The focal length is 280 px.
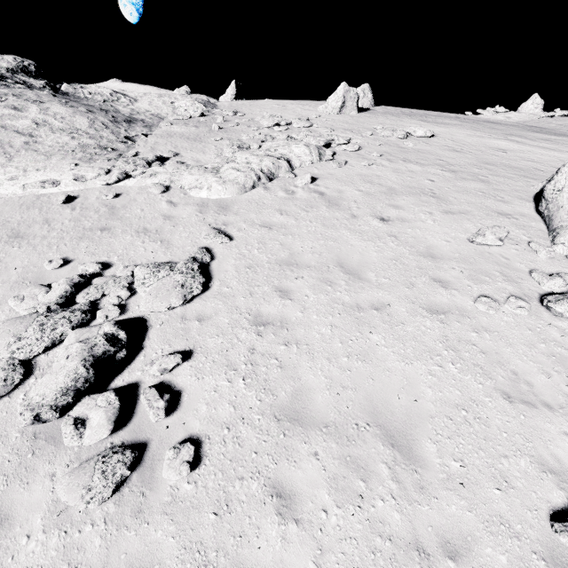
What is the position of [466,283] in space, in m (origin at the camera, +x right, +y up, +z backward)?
(4.76, 0.01, -7.41)

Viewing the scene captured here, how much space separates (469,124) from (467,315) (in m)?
23.6

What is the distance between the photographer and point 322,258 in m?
8.34

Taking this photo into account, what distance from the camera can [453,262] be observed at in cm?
808

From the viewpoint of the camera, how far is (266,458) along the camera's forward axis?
4.63 meters

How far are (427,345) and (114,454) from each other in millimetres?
6149

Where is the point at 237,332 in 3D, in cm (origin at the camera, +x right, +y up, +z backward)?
(-105, -110, -643)

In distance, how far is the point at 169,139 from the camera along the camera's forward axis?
18.0m

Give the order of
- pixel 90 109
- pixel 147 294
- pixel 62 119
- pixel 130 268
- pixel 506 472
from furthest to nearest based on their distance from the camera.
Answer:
1. pixel 90 109
2. pixel 62 119
3. pixel 130 268
4. pixel 147 294
5. pixel 506 472

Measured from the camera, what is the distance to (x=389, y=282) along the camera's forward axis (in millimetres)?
7512

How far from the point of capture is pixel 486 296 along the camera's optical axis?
7.05m

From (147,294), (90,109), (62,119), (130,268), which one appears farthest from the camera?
(90,109)

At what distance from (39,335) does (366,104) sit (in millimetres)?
33712

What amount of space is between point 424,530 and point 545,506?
1830mm

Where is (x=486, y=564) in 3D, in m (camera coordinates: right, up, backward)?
(2.64, -3.65, -3.70)

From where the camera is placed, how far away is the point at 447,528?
13.0ft

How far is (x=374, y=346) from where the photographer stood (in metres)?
6.08

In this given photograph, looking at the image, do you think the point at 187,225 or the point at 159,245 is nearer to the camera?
the point at 159,245

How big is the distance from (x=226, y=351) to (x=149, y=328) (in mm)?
1984

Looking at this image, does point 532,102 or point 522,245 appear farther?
point 532,102

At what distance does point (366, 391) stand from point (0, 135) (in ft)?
64.2

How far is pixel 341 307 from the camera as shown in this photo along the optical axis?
22.6 ft

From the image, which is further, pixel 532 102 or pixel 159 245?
pixel 532 102
